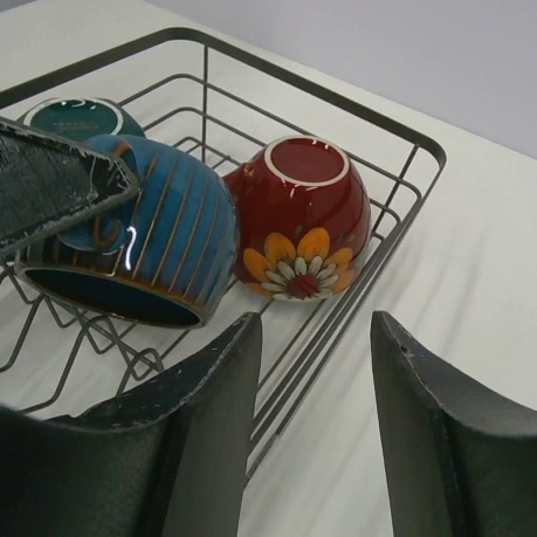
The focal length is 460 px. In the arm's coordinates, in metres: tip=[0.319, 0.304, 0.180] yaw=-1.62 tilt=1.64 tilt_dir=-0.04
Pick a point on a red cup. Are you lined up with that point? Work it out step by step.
Red cup: pixel (300, 192)
Where the gripper would land if lowered straight down: (271, 488)
Gap right in the picture ≈ -0.003 m
Gap up in the picture ≈ 0.138 m
Picture right, in the arm's axes = (cos(yaw), sin(yaw)) = (cos(-1.62), sin(-1.62)) = (-0.049, -0.999)
Picture up, in the arm's axes = (-sin(yaw), cos(yaw)) = (0.999, -0.049)
Move = gap right · picture right + gap up · picture up = -0.003 · (-0.049, -0.999) + 0.138 · (0.999, -0.049) = (0.138, -0.004) m
New position = tip + move = (0.319, 0.304) + (0.138, -0.004) = (0.457, 0.300) m
Distance to move = √(0.138² + (-0.004)²) = 0.138 m
Lined up (within 0.02 m)? 0.138 ≥ 0.02, so no
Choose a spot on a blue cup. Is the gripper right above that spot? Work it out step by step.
Blue cup: pixel (152, 261)
Where the gripper would land if lowered straight down: (271, 488)
Gap right in the picture ≈ -0.057 m
Gap up in the picture ≈ 0.023 m
Picture right, in the arm's axes = (cos(yaw), sin(yaw)) = (cos(-1.62), sin(-1.62)) = (-0.049, -0.999)
Picture up, in the arm's axes = (-sin(yaw), cos(yaw)) = (0.999, -0.049)
Move = gap right · picture right + gap up · picture up = -0.057 · (-0.049, -0.999) + 0.023 · (0.999, -0.049) = (0.026, 0.056) m
New position = tip + move = (0.319, 0.304) + (0.026, 0.056) = (0.345, 0.360) m
Distance to move = √(0.026² + 0.056²) = 0.062 m
Lined up (within 0.02 m)? 0.062 ≥ 0.02, so no
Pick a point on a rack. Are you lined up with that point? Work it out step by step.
Rack: pixel (214, 121)
Where the gripper would land if lowered straight down: (271, 488)
Gap right in the picture ≈ -0.085 m
Gap up in the picture ≈ 0.319 m
Picture right, in the arm's axes = (cos(yaw), sin(yaw)) = (cos(-1.62), sin(-1.62)) = (-0.049, -0.999)
Picture up, in the arm's axes = (-sin(yaw), cos(yaw)) = (0.999, -0.049)
Move = gap right · picture right + gap up · picture up = -0.085 · (-0.049, -0.999) + 0.319 · (0.999, -0.049) = (0.323, 0.069) m
New position = tip + move = (0.319, 0.304) + (0.323, 0.069) = (0.642, 0.373) m
Distance to move = √(0.323² + 0.069²) = 0.330 m
Lined up (within 0.02 m)? 0.330 ≥ 0.02, so no
